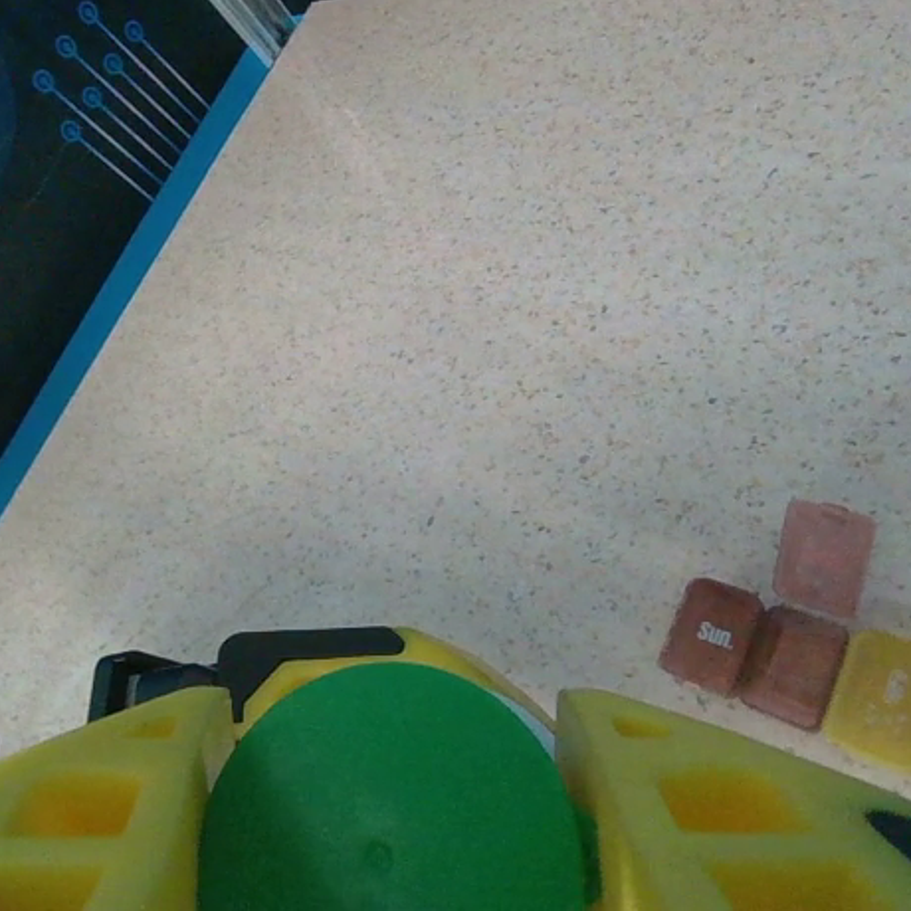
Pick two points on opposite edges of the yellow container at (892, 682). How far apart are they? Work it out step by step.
Real span ≈ 4.0 cm
Edge pixels: (869, 759), (906, 639)
Span in the image = √((906 − 869)² + (759 − 639)²) = 126 px
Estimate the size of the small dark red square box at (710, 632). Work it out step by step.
Real span ≈ 3.8 cm
Edge pixels: (693, 681), (728, 584)
Span in the image = √((728 − 693)² + (681 − 584)²) = 103 px
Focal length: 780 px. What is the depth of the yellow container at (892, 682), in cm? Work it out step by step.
Distance from the camera = focal length × real span / span in the image = 780 × 4.0 / 126 = 24.8 cm
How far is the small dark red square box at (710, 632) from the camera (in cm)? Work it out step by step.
Distance from the camera = focal length × real span / span in the image = 780 × 3.8 / 103 = 28.8 cm
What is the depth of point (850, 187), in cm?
35.5
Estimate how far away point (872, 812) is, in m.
0.064
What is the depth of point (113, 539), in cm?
54.6
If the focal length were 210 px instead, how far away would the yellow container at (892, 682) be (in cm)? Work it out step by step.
Distance from the camera = focal length × real span / span in the image = 210 × 4.0 / 126 = 6.7 cm
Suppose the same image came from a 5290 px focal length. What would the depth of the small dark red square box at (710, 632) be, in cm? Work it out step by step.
Distance from the camera = focal length × real span / span in the image = 5290 × 3.8 / 103 = 195.2 cm
